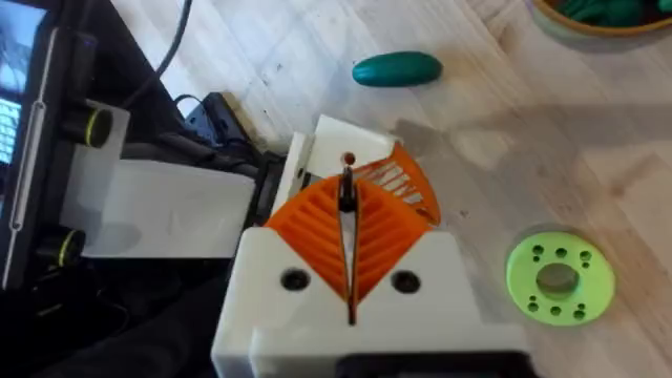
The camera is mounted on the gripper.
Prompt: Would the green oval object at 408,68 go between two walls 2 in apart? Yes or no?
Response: Yes.

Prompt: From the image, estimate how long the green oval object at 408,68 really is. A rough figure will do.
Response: 3 in.

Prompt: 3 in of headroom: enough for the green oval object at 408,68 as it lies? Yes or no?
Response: Yes.

